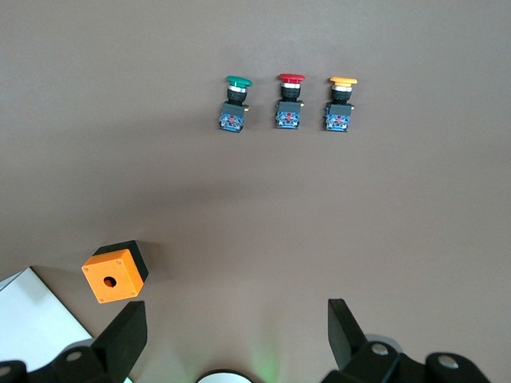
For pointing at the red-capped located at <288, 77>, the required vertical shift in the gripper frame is up.
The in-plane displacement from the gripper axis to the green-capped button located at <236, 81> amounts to 0.016 m to the left and 0.184 m up.
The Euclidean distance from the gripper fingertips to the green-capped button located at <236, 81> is 0.350 m.
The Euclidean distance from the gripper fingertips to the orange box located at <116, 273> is 0.418 m.
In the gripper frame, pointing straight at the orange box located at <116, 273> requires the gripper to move down.
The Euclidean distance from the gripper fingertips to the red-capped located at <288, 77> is 0.356 m.
